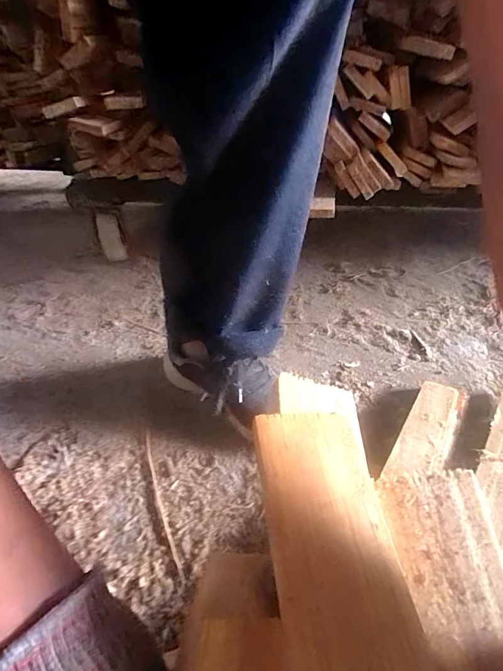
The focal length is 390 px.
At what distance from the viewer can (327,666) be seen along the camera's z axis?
15.3 centimetres

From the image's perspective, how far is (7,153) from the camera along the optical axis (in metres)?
1.222

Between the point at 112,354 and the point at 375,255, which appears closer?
the point at 112,354

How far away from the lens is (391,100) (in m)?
0.678

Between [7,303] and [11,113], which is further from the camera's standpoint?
[11,113]

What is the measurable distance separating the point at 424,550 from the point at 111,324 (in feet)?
2.297

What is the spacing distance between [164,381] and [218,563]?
411 millimetres

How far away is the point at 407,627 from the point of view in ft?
0.551

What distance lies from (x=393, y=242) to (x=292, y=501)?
96.1 centimetres

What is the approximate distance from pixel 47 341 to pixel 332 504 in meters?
0.713

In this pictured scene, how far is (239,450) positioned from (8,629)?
35.1cm

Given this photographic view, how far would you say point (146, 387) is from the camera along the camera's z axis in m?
0.627

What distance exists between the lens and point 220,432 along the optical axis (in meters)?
0.535

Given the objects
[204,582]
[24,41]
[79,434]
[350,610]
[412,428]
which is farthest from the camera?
[24,41]

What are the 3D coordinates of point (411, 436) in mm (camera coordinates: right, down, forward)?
(196, 125, 459)

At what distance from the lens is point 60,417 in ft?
1.925

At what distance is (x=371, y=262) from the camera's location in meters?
0.890

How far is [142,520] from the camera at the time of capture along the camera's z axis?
1.447ft

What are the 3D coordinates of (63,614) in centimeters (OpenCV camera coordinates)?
(-8.1, 12.3, 17.0)

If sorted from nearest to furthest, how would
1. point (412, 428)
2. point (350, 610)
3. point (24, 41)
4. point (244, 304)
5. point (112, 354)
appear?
point (350, 610)
point (244, 304)
point (412, 428)
point (112, 354)
point (24, 41)

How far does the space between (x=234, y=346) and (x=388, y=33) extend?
22.36 inches

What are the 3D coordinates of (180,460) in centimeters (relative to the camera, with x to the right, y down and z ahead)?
(-8.8, 16.4, 50.2)
